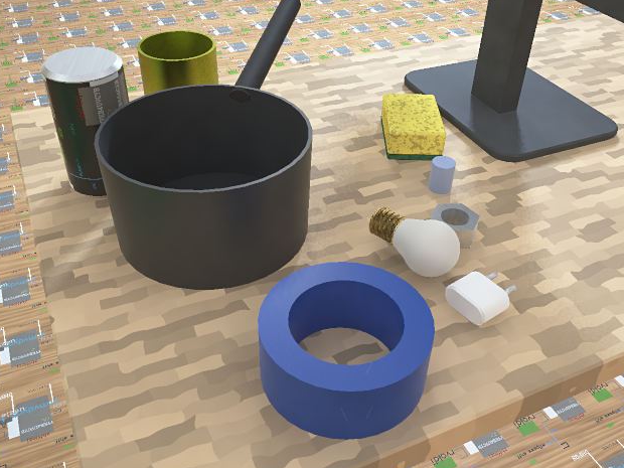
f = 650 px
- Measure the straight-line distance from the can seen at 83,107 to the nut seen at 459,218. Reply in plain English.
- It comes to 33.6 cm.
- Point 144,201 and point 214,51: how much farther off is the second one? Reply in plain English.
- Around 21.7 cm deeper.
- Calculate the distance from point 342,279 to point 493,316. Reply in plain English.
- Estimated: 12.2 cm.
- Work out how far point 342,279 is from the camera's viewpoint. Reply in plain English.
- Close to 45.3 cm.
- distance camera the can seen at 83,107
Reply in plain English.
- Roughly 54.2 cm.
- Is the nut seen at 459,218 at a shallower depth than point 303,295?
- nope
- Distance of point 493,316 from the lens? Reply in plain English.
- Estimated at 48.3 cm.
